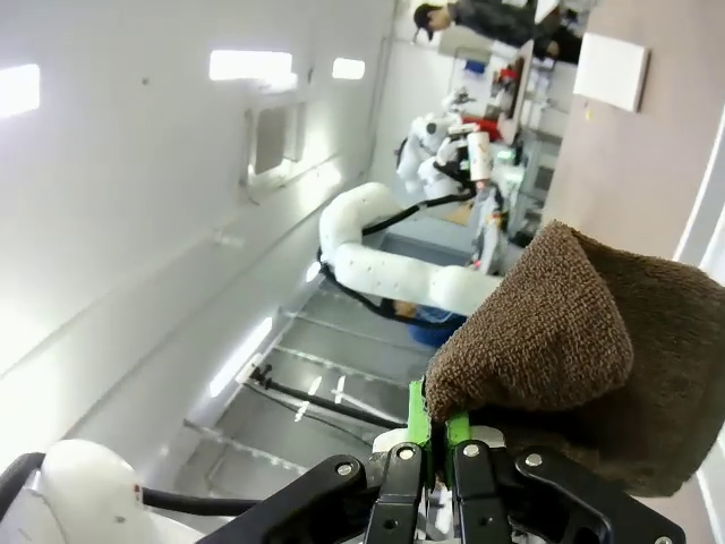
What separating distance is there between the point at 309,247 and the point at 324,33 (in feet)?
7.315

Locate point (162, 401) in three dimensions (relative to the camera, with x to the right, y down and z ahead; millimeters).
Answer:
(-1269, 770, 2442)

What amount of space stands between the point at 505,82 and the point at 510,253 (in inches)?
40.79

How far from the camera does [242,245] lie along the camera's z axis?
3.038 meters

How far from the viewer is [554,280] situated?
109 mm

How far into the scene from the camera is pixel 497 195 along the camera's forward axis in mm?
2578

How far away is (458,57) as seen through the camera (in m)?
5.050

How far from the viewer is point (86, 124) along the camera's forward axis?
4.500 ft

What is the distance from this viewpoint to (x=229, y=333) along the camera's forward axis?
3.186 m

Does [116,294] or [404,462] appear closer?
[404,462]

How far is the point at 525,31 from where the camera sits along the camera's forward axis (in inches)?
70.18

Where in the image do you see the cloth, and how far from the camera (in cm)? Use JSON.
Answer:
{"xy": [589, 341], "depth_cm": 10.1}

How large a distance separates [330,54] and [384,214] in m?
3.124

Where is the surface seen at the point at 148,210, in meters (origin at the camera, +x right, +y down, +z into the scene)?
(-1.074, -0.385, 1.944)

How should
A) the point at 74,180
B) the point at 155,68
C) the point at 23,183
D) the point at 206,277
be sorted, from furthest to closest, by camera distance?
the point at 206,277, the point at 155,68, the point at 74,180, the point at 23,183

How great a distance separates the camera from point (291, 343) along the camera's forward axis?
412.6cm

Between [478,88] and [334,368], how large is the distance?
4.125 meters

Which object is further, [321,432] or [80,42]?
[321,432]
